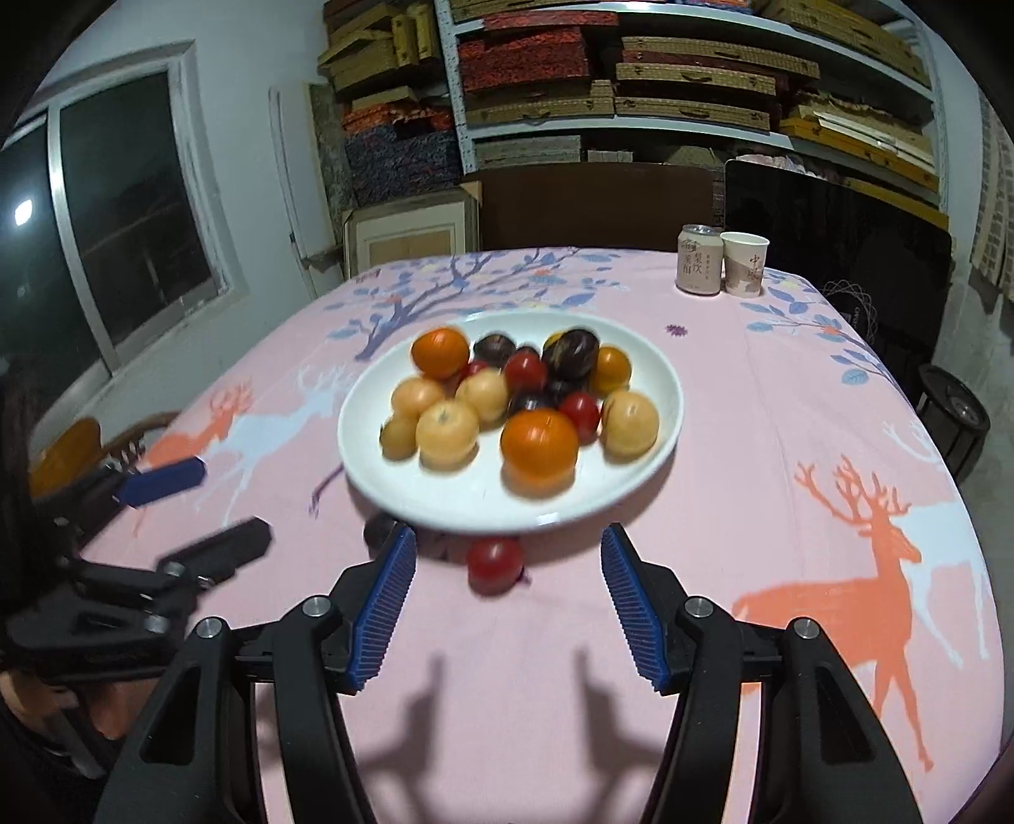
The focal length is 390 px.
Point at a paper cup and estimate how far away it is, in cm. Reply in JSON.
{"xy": [744, 250], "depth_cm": 40.4}
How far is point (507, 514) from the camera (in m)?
0.23
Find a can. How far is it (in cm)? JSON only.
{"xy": [698, 264], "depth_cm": 43.7}
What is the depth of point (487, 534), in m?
0.20
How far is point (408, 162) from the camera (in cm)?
131.0
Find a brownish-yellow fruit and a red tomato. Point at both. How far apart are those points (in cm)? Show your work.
Brownish-yellow fruit: at (628, 413), depth ~ 23.3 cm
Red tomato: at (578, 407), depth ~ 25.3 cm
Offset across the image ~ 2.8 cm
Depth offset = 25.3 - 23.3 = 2.0 cm
Straight-line distance = sqrt(offset across the image**2 + depth offset**2) = sqrt(2.8**2 + 2.0**2) = 3.4 cm
